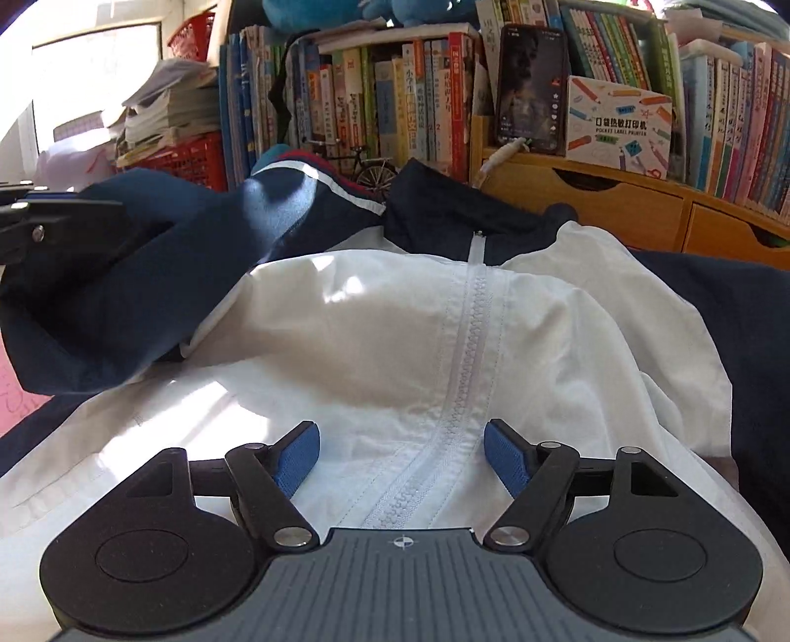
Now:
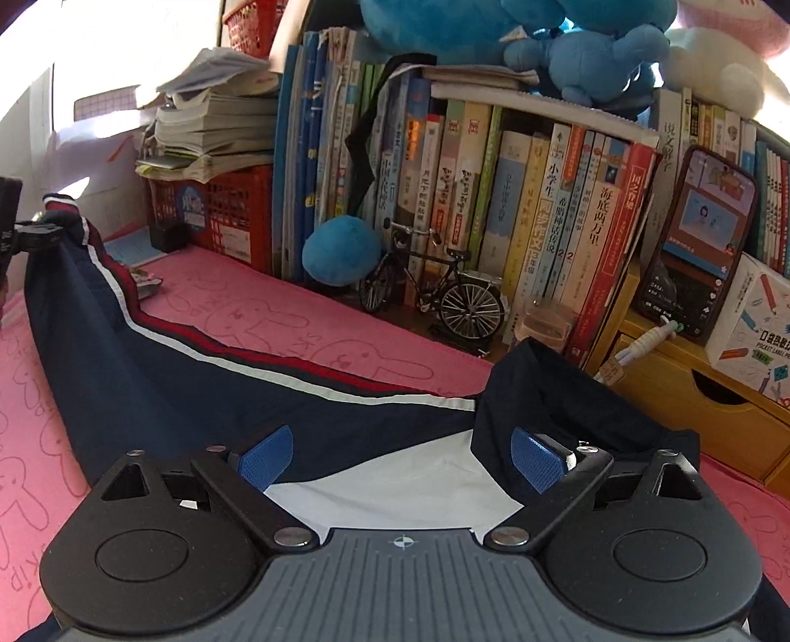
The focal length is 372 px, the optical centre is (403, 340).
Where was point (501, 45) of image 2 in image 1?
[360, 8]
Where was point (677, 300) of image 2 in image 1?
[527, 128]
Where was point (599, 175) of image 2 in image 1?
[440, 66]
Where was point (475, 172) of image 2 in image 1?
[358, 93]
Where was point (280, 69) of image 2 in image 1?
[216, 64]
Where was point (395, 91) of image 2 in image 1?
[296, 58]
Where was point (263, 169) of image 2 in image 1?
[214, 134]
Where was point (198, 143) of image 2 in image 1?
[165, 126]
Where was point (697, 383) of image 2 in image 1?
[563, 178]
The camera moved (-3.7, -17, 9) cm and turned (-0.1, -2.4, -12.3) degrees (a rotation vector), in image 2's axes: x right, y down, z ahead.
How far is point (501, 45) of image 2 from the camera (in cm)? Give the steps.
In image 1: (360, 8)
Lens distortion: too large to triangulate
Depth by eye ≈ 24.3 cm
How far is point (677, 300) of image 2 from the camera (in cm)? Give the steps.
In image 1: (527, 128)
Lens distortion: too large to triangulate
Depth by eye ≈ 25.7 cm
